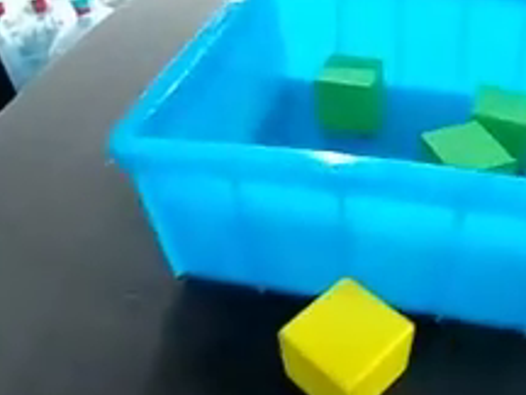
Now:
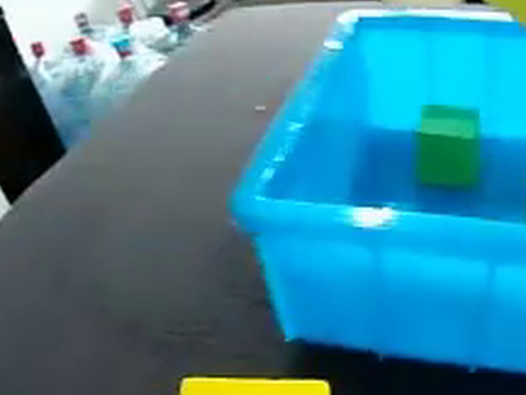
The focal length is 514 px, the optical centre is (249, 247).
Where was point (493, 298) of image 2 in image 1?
[352, 231]
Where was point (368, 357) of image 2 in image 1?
[249, 291]
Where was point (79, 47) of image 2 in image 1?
[38, 5]
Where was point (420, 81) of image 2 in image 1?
[329, 34]
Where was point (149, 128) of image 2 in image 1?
[80, 82]
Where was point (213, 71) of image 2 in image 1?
[146, 26]
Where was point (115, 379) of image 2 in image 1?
[25, 311]
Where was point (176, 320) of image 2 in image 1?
[82, 257]
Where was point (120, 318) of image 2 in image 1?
[34, 256]
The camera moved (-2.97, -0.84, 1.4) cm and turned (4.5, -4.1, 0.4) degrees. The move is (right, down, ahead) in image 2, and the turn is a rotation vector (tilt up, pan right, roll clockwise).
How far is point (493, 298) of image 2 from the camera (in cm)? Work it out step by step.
Same point in image 1: (352, 231)
Lens distortion: too large to triangulate
Estimated depth ≈ 14.1 cm
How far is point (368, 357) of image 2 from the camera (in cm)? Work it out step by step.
Same point in image 1: (249, 291)
Lens distortion: small
With the camera's turn undone = (249, 291) rotated by (-4.5, 4.1, -0.4) degrees = (286, 332)
Shift in x = 286 - 368 = -82 px
Pixels from centre = 286 - 249 = 37 px
Depth = (focal length * move right - pixels from centre * move ahead) / shift = (514 * (-2.97) - 37 * 1.4) / (-82) = (-1526.58 - 51.8) / (-82) = -1578.38 / (-82) = 19.2 cm
